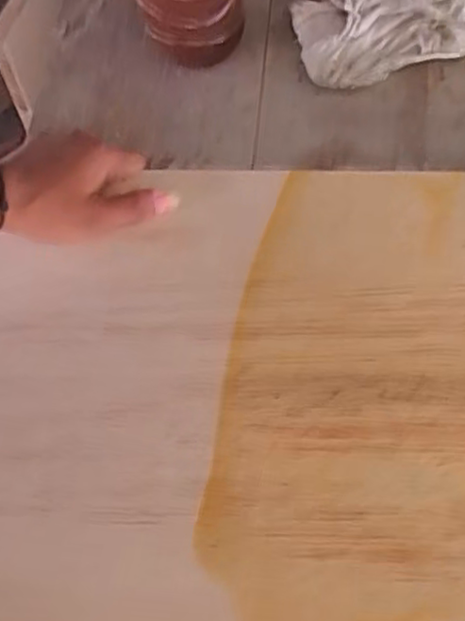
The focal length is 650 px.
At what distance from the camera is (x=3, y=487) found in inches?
17.54

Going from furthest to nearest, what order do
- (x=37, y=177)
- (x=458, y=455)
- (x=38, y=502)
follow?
(x=37, y=177) → (x=38, y=502) → (x=458, y=455)

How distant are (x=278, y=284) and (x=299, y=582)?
0.199 meters

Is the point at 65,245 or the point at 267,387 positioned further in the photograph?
the point at 65,245

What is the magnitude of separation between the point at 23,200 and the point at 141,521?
0.778 feet

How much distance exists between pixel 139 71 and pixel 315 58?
16.4 centimetres

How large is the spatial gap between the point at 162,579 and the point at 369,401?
0.556 ft

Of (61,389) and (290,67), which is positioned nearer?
(61,389)

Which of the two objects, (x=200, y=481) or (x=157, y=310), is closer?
(x=200, y=481)

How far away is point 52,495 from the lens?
1.432ft

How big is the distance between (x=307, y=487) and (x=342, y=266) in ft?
0.515

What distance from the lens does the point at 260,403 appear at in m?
0.435

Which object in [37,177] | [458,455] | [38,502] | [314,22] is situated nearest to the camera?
[458,455]

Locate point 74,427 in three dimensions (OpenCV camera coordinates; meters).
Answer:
(-0.101, 0.080, 0.452)

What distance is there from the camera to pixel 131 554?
0.411m

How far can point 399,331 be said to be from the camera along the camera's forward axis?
1.431ft

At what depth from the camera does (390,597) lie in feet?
1.212

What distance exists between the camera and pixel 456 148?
1.810ft

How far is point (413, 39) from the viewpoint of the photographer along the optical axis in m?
0.553

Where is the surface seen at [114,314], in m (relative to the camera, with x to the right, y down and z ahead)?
(-0.079, 0.005, 0.478)

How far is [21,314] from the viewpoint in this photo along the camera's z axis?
1.607 ft

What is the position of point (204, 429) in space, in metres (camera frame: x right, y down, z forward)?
(-0.017, 0.080, 0.435)
